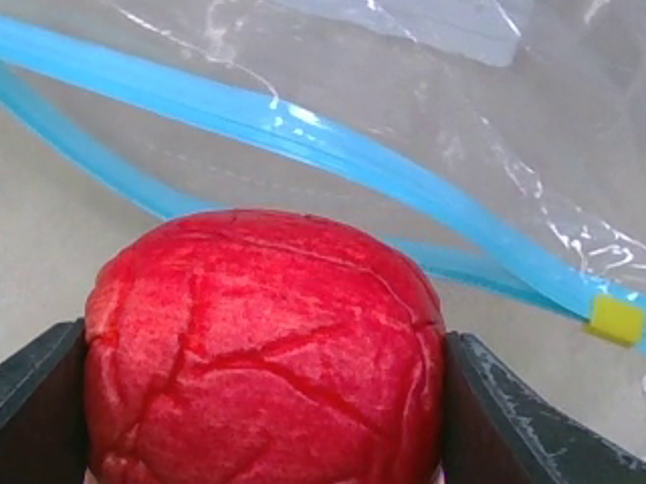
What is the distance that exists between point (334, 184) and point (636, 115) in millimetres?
115

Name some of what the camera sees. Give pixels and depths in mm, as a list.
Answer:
- red crackled fake fruit (265, 388): 129 mm

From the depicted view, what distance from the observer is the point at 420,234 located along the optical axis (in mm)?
298

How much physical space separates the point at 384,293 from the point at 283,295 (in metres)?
0.017

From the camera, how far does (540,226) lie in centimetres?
30.2

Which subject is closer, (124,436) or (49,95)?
(124,436)

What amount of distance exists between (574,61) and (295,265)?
0.221 metres

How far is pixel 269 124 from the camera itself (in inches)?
8.77

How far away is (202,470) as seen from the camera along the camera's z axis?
128mm

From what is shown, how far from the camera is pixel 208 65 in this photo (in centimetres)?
31.7

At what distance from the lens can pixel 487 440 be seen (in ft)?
0.337

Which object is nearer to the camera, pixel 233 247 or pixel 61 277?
pixel 233 247

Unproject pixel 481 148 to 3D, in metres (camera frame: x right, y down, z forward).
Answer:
(0.056, -0.034, 0.311)

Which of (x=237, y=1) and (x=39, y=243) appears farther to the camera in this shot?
(x=237, y=1)

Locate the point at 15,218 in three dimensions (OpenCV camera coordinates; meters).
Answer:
(-0.106, -0.008, 0.298)

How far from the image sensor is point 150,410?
0.421ft

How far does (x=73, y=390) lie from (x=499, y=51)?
9.56 inches

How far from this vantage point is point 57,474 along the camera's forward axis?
4.50 inches
